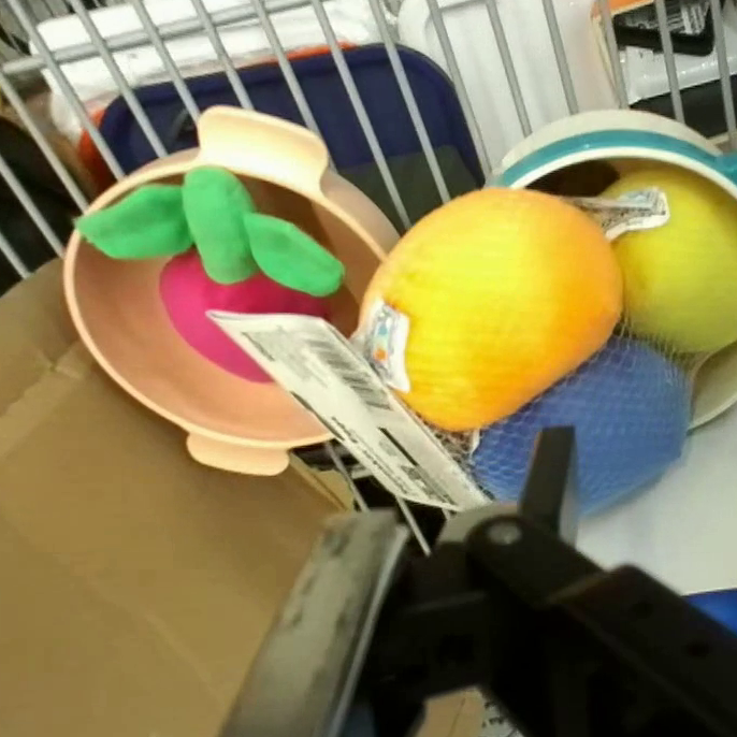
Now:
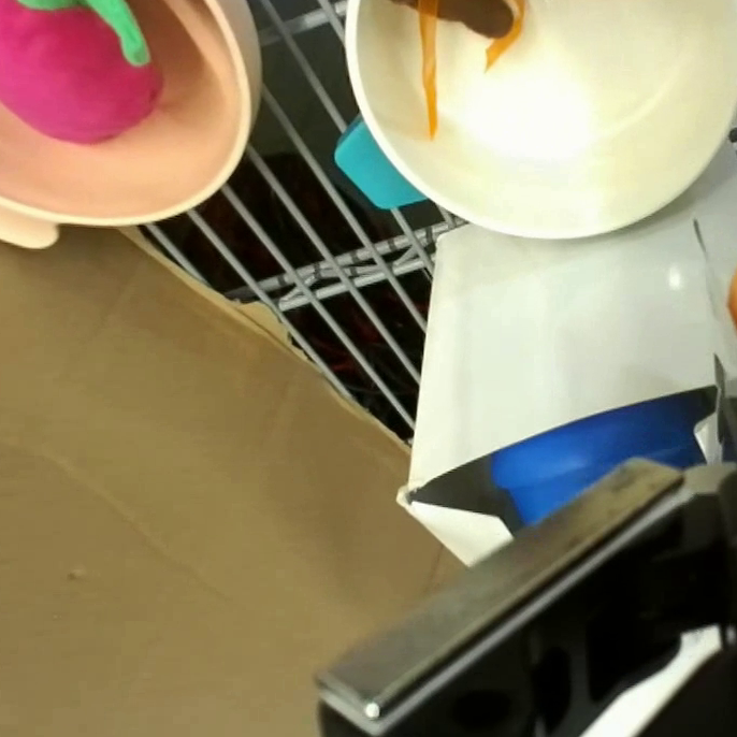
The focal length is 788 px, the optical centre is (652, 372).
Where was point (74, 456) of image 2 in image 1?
[168, 619]
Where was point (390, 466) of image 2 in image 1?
hidden
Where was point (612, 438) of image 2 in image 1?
hidden
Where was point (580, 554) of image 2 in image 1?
on the gripper
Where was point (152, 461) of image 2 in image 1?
[228, 625]
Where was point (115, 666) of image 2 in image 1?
out of view
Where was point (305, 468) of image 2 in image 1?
hidden
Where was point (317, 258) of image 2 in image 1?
hidden
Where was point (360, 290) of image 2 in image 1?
hidden
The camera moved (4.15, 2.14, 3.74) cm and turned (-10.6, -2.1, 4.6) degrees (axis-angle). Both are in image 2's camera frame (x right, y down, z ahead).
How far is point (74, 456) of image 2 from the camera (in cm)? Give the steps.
In image 1: (168, 619)
Lens distortion: small
Without the rotation = (168, 619) rotated by (10.6, 2.1, -4.6) degrees = (241, 497)
Disparity in x = 241 − 74 = 167 px
Pixels from centre = 241 − 652 = -411 px
Depth = (focal length × move right − pixels from centre × move ahead) / disparity = (788 × 4.15 − (-411) × 3.74) / 167 = (3270.2 − (-1537.14)) / 167 = 4807.34 / 167 = 28.8 cm
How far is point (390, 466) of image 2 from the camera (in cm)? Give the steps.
In image 1: hidden, so can't triangulate
Depth ≈ 44.7 cm
